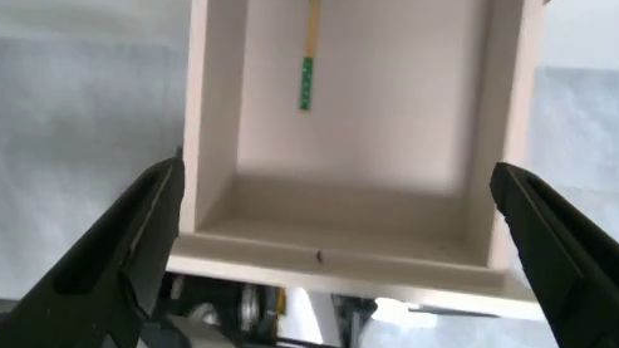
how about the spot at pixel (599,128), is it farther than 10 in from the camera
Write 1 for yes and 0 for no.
1

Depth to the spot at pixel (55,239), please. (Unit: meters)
1.064 m.

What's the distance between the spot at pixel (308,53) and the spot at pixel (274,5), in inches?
3.0 in.

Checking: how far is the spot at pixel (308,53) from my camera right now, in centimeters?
54.8 cm.

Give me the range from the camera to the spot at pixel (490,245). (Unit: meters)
0.418 m.

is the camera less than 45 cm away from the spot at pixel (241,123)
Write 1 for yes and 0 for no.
0

